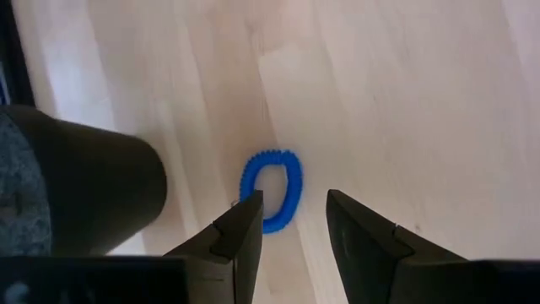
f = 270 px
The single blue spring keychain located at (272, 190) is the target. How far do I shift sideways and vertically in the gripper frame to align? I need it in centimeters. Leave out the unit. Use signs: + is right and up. [-1.1, -3.3]
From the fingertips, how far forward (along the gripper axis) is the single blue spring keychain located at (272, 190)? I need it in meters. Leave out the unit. 0.075
